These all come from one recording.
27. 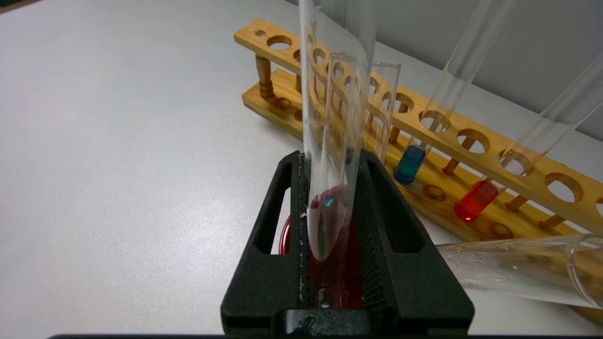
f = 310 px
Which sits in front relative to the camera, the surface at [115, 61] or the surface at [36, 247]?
Pretty sure it's the surface at [36, 247].

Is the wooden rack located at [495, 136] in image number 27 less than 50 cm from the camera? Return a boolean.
True

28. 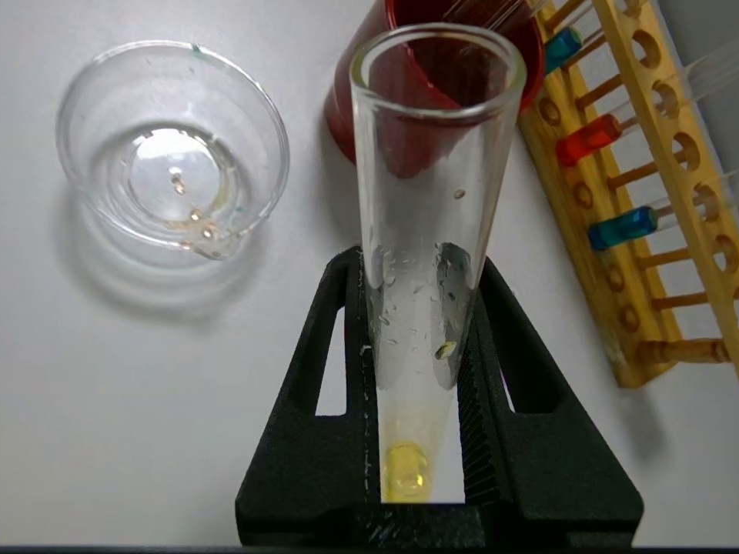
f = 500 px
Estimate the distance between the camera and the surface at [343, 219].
The depth is 27.3 cm.

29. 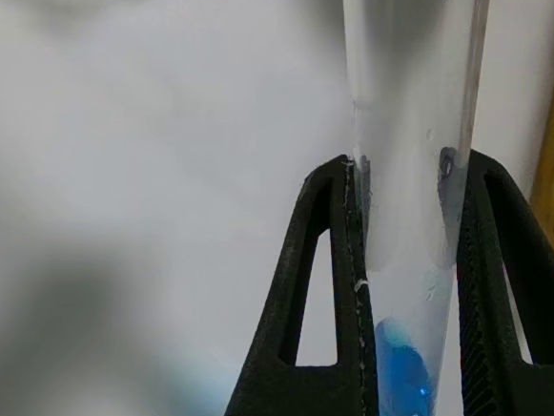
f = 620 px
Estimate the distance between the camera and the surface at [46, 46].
17.0 cm from the camera.

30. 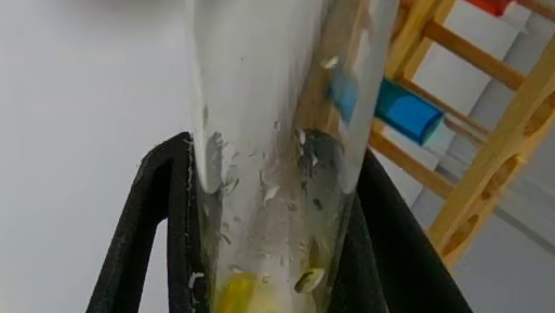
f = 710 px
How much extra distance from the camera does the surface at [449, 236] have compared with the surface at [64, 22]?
The surface at [449, 236] is 9.4 cm farther back.

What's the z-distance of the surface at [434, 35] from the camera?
The camera is 33.4 cm from the surface at [434, 35].

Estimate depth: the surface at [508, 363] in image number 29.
8.5 cm or so.

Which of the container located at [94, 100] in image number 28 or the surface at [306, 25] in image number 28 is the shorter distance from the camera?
the container located at [94, 100] in image number 28

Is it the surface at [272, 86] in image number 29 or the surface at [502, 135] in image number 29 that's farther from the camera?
The surface at [502, 135] in image number 29, it's more distant.

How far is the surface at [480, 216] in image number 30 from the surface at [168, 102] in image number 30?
My estimate is 14.1 cm.

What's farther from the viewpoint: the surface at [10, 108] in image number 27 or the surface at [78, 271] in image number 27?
The surface at [10, 108] in image number 27, it's more distant.

